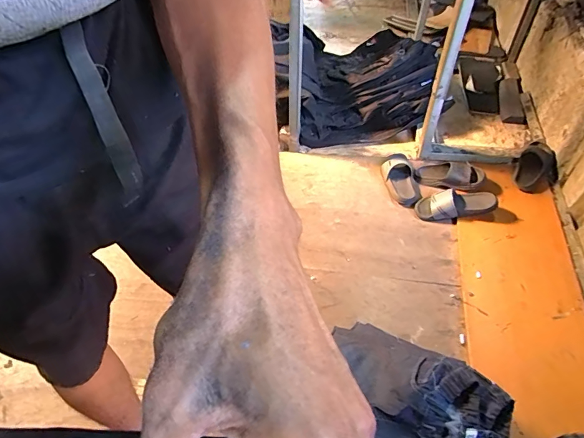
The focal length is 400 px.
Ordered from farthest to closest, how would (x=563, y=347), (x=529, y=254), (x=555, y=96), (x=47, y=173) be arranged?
1. (x=555, y=96)
2. (x=529, y=254)
3. (x=563, y=347)
4. (x=47, y=173)

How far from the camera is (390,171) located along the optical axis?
1.677 m

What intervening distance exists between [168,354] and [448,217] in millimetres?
1508

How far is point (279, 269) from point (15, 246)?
42.2 centimetres

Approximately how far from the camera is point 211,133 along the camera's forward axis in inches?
7.95

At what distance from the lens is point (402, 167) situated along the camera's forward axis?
1699 mm

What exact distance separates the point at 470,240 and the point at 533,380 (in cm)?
52.1

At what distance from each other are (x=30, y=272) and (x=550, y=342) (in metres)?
1.342

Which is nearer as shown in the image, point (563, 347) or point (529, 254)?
point (563, 347)

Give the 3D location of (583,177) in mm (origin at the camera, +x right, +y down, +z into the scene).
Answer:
(1118, -159, 1485)

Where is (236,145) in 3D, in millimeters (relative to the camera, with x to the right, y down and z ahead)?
(-26, -34, 186)

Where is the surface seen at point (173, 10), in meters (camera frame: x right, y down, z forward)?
(-0.071, -0.126, 0.243)

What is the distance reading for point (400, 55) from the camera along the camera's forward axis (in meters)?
1.958

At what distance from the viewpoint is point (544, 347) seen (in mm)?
1180

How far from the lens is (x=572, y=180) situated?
1568mm

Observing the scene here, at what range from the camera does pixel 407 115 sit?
1911 mm

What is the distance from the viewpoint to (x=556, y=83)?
1.849 metres

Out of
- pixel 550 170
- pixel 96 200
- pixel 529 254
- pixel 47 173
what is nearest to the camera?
pixel 47 173

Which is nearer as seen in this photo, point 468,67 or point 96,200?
point 96,200

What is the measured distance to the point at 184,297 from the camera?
0.155m

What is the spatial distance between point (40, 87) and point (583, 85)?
1943mm

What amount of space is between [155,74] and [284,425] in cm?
42.0
